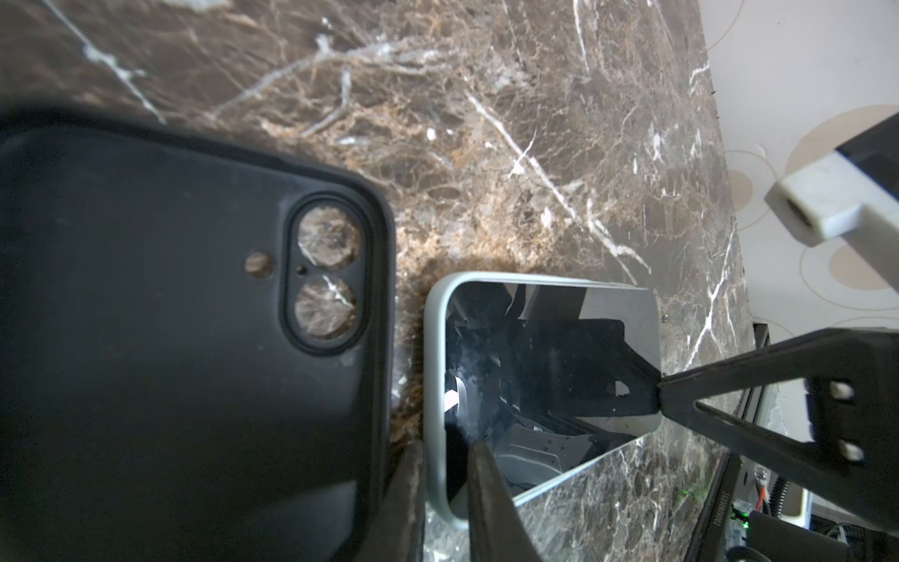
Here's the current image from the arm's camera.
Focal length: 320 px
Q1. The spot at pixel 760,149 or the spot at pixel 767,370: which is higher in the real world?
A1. the spot at pixel 767,370

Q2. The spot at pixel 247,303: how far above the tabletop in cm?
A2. 0.0 centimeters

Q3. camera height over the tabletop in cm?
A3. 8.9 centimeters

